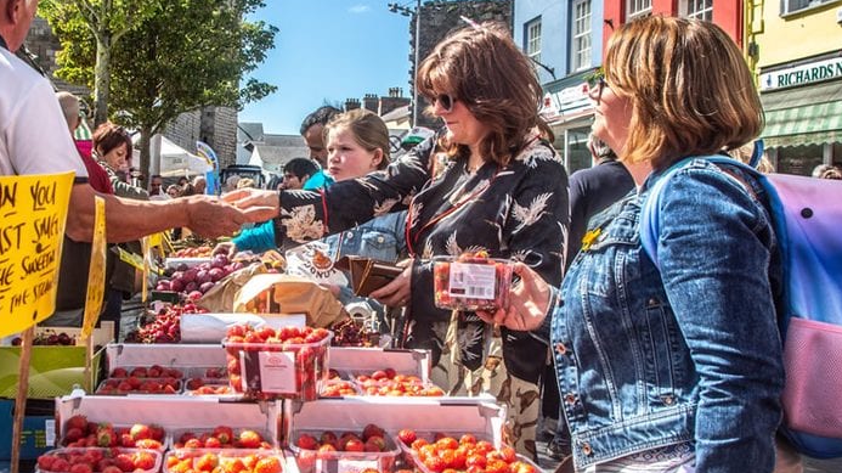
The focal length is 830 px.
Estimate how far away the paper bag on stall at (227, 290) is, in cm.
477.7
